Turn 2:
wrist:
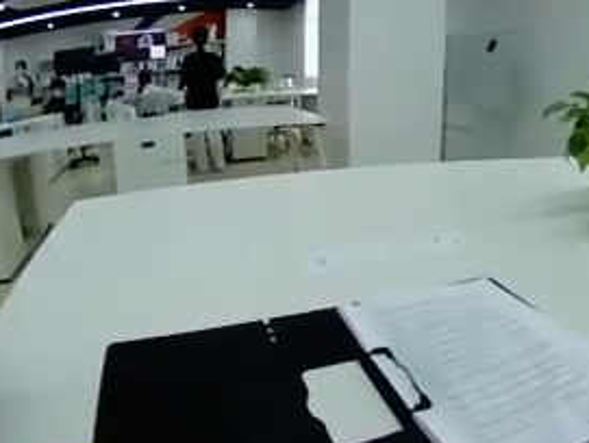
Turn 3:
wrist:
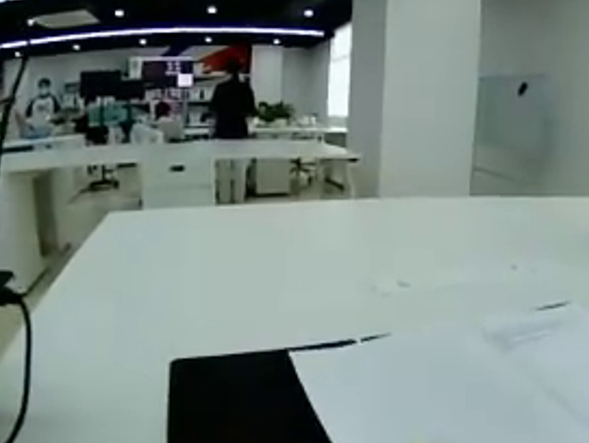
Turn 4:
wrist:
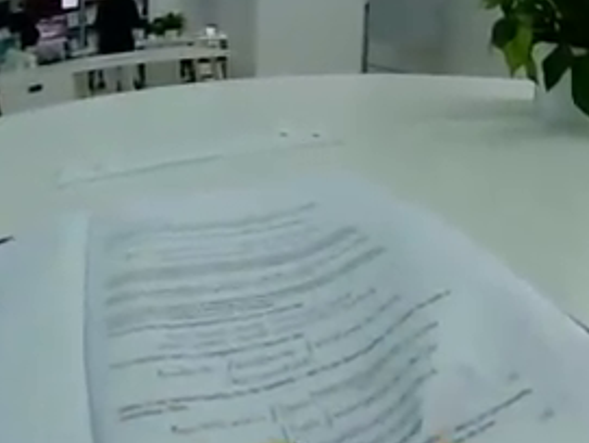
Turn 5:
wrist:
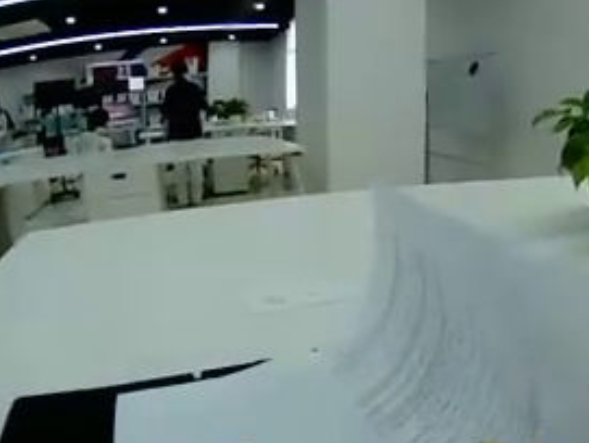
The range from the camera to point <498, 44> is 9.9 feet.
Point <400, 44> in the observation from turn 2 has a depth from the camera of 9.3 feet.
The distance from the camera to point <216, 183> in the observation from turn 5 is 16.3 feet.
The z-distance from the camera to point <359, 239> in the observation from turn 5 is 2.5 feet.
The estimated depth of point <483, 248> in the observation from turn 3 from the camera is 2.5 feet.
